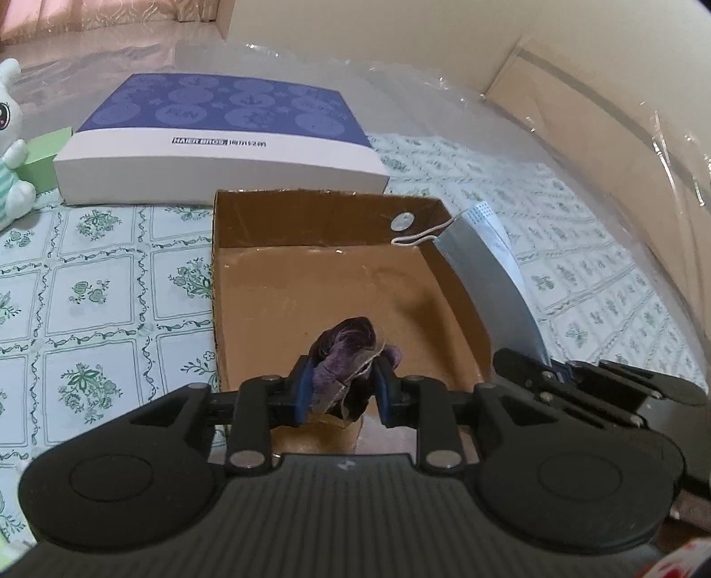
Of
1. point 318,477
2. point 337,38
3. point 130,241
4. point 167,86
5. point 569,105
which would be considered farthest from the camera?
point 569,105

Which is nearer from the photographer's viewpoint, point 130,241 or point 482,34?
point 130,241

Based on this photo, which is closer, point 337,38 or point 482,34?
point 337,38

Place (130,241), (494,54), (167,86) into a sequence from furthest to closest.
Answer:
(494,54) > (167,86) > (130,241)

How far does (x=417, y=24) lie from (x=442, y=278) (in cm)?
120.9

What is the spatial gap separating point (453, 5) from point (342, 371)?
4.796ft

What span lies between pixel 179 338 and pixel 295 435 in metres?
0.11

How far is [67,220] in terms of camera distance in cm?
24.0

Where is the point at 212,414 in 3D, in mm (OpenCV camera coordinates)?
(-42, 37, 88)

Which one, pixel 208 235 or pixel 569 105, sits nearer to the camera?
pixel 208 235

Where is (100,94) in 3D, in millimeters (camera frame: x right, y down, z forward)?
(-464, -355, 401)

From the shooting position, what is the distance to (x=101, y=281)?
220 millimetres

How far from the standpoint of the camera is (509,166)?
693 mm

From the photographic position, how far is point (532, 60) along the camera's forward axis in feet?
3.66

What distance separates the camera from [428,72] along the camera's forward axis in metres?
1.07

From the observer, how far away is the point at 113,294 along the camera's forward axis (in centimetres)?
21.8

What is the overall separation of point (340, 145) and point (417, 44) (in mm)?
1101

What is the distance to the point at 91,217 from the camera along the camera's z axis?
9.95 inches

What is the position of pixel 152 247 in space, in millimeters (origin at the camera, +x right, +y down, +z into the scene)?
(-181, -37, 259)

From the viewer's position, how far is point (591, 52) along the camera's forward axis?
34.41 inches

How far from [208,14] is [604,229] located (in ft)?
6.03

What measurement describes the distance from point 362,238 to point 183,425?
0.907 ft

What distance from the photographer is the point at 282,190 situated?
0.26m
